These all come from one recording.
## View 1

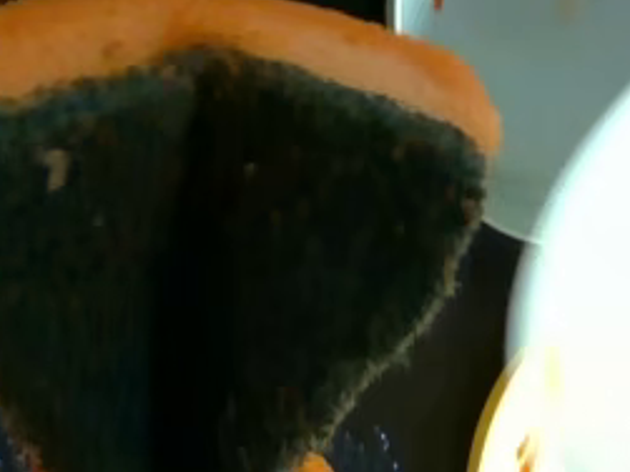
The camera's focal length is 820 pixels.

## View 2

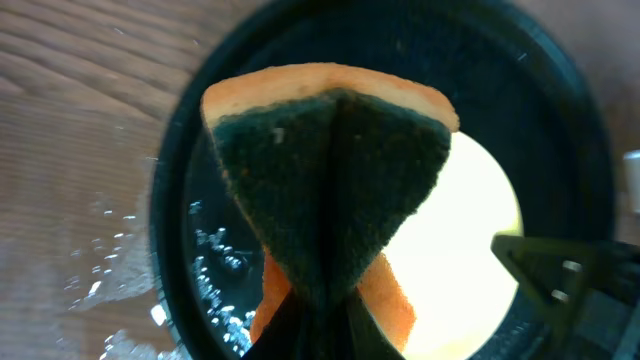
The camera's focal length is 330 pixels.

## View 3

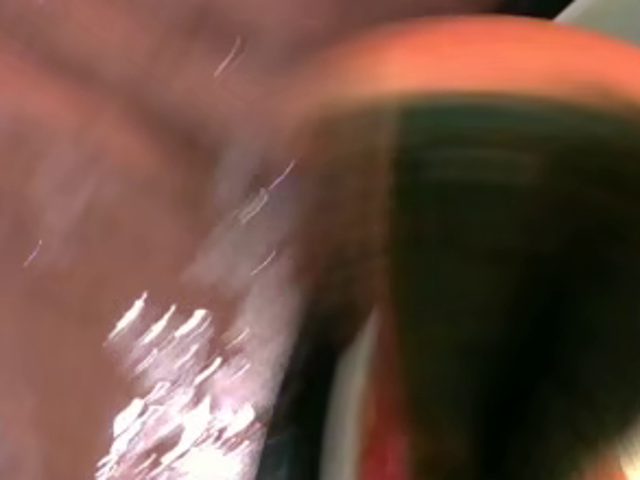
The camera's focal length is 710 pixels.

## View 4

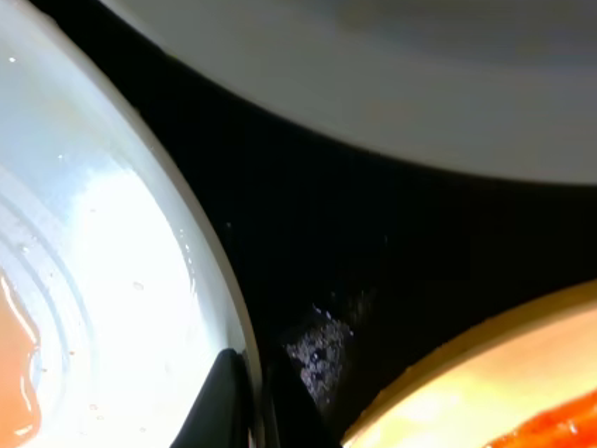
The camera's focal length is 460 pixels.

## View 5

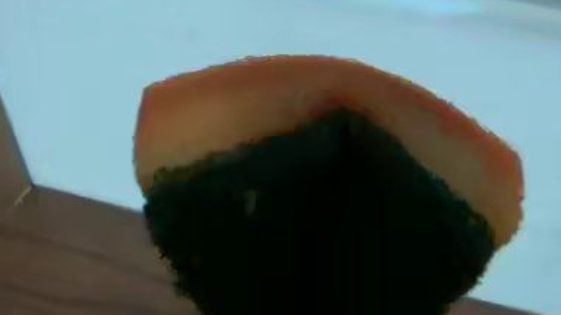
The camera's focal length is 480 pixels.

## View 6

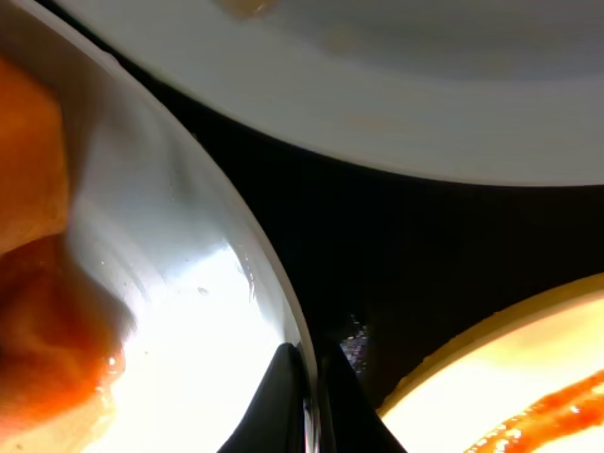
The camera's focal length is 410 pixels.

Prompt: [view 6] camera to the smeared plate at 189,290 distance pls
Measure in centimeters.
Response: 9.6

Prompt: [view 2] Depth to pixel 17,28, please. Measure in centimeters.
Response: 19.8

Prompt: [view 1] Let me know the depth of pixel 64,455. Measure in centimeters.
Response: 7.5

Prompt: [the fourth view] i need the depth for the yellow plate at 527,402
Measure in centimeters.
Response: 9.7

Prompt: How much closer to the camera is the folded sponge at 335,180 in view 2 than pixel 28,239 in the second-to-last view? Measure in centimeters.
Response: 49.2

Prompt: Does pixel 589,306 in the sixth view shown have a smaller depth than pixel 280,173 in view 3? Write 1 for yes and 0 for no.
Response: 1

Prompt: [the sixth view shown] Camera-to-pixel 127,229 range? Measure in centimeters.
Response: 9.1

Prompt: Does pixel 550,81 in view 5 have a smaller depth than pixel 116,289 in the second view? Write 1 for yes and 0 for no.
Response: 0

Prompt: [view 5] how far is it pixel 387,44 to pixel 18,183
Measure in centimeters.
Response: 48.2

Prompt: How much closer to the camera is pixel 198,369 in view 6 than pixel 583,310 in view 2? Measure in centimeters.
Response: 7.4

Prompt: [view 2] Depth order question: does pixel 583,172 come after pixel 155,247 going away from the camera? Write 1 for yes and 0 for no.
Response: 1

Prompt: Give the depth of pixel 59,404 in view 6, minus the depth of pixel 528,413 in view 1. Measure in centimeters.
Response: -24.2

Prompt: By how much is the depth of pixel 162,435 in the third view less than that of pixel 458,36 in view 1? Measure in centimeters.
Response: 16.6

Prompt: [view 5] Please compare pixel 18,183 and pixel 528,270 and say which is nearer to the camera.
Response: pixel 528,270

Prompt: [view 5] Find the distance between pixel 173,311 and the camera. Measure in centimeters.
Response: 52.4

